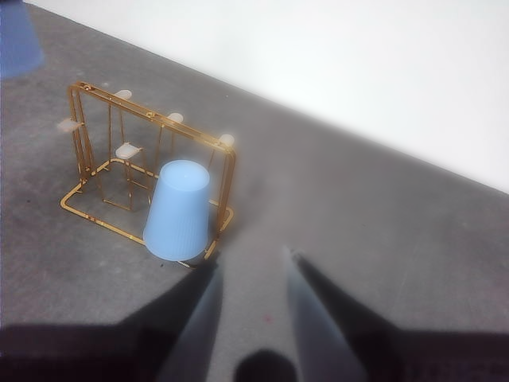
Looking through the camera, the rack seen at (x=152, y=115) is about 42.5 cm away.
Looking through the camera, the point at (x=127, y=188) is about 56.2 cm away.
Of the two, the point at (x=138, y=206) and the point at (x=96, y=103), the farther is the point at (x=96, y=103).
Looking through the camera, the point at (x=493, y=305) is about 55.9 cm away.
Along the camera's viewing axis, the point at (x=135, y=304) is 43.6 cm out.
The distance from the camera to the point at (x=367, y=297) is 51.9 cm.
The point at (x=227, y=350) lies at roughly 42.4 cm from the camera.
